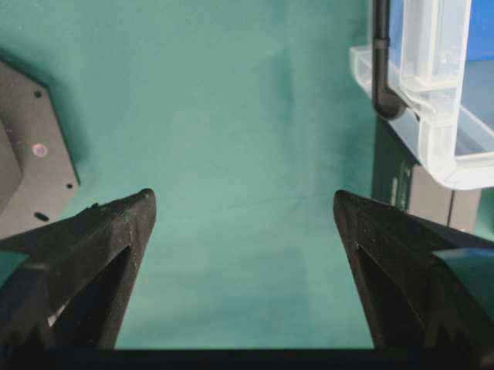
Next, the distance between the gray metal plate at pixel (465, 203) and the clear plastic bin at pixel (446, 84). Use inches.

5.9 inches.

